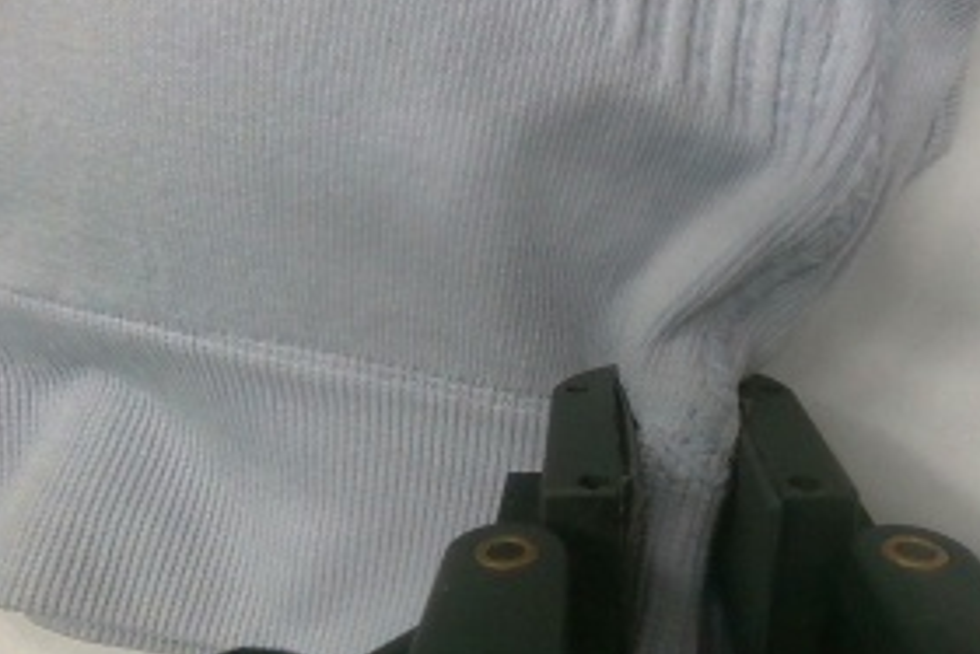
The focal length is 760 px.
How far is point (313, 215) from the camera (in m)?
0.11
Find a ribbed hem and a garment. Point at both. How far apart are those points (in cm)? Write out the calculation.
Ribbed hem: pixel (208, 491), depth ≈ 11.9 cm
Garment: pixel (337, 204), depth ≈ 11.1 cm
Gap in the image plane ≈ 4.9 cm
Depth gap = 11.9 - 11.1 = 0.8 cm
Distance = √(gap in the image plane² + depth gap²) = √(4.9² + 0.8²) = 5.0 cm
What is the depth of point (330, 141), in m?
0.11
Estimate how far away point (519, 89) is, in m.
0.10
